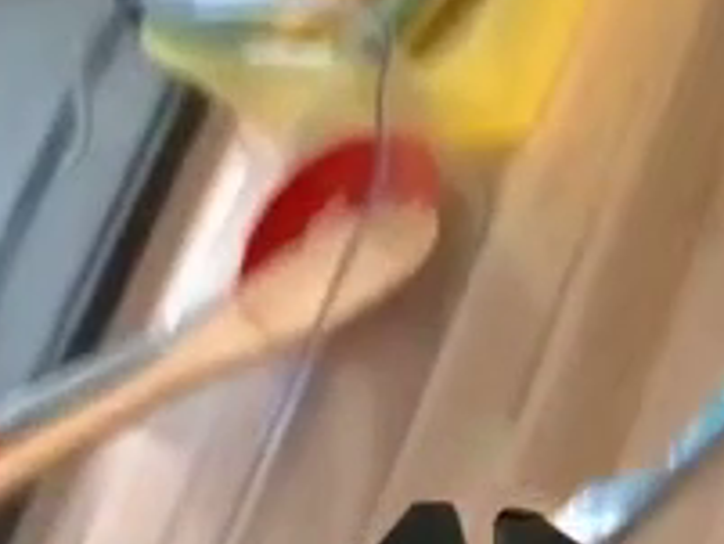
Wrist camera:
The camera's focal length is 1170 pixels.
What is the true 3D distance from the point at (369, 430) to the point at (657, 380)? I need it in cm. Answer: 12.0
the camera and the point at (297, 304) more than 30 cm apart? Yes or no? Answer: Yes
Please determine whether the point at (120, 145) is closer to the camera than the point at (369, 430). Yes or no? Answer: No
